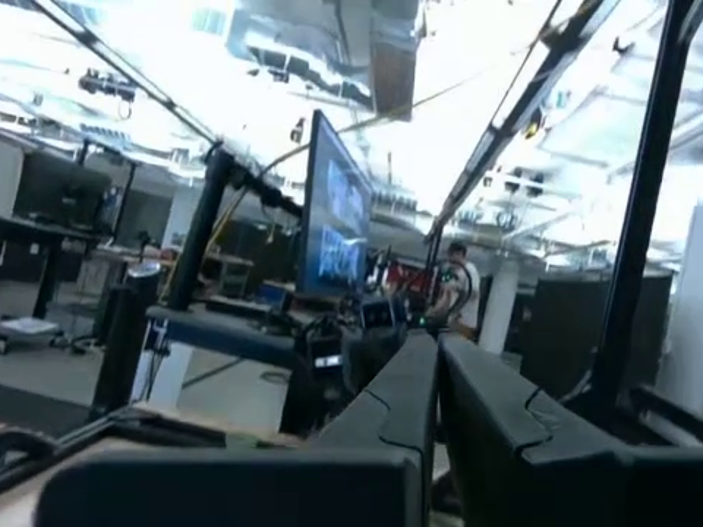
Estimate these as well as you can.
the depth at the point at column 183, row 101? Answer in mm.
4646 millimetres
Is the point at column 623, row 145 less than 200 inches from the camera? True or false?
True
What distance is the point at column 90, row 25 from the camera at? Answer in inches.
165.3 inches
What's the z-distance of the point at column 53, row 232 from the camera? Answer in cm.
397.1 centimetres
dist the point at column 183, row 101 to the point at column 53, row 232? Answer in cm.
164.5 centimetres
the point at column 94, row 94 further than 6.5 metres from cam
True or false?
False
